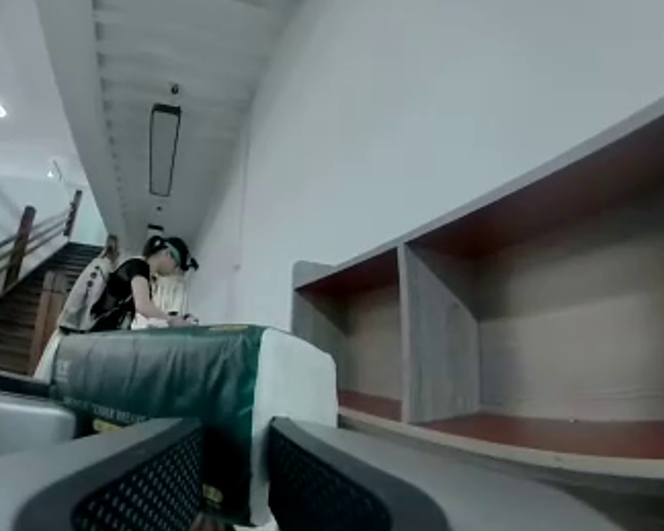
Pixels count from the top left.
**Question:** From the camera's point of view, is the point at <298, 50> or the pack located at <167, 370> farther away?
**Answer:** The point at <298, 50> is further.

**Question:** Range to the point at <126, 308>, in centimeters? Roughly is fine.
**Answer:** That's 136 centimeters.

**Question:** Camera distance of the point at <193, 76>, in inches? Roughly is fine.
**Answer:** Its depth is about 69 inches.

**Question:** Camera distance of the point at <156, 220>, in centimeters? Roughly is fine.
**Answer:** About 364 centimeters from the camera.

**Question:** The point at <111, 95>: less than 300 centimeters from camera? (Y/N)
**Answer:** Y

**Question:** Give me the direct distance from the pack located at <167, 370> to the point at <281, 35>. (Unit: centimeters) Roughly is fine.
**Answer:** About 203 centimeters apart.

